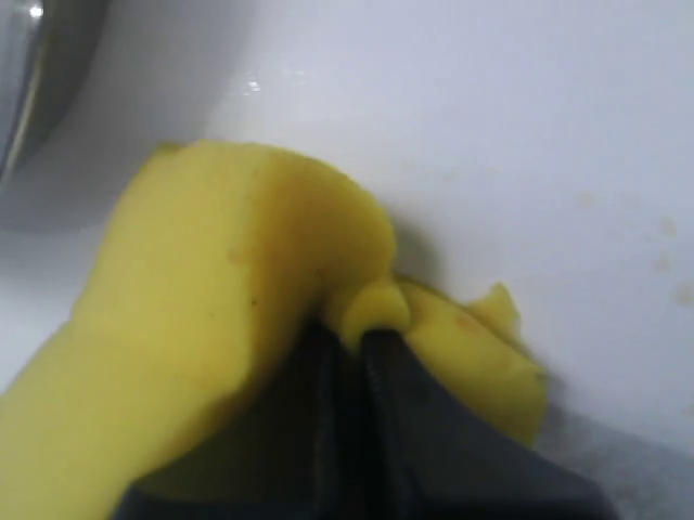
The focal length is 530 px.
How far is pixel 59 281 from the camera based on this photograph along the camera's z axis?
0.540 feet

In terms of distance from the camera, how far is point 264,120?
0.120 meters

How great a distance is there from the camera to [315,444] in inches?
2.60

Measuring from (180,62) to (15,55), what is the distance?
0.151ft

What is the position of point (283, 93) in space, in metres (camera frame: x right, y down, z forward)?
(-0.013, -0.031, 0.117)

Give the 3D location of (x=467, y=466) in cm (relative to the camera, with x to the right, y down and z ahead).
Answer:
(1.4, 2.6, 6.0)

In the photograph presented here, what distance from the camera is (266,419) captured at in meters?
0.074

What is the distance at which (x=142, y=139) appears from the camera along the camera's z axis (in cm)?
13.3

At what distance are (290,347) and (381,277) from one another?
0.025 metres

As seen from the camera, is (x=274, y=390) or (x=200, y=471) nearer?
(x=200, y=471)

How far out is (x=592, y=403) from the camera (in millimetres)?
119

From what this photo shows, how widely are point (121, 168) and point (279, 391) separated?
0.278 ft

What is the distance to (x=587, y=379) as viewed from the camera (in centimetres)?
11.8

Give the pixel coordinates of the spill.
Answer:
(667, 230)

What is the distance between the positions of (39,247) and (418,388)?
0.132 m

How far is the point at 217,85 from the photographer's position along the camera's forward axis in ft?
0.393

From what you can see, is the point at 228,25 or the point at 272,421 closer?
the point at 272,421

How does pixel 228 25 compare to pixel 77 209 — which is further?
pixel 77 209

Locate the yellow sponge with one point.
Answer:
[218, 314]
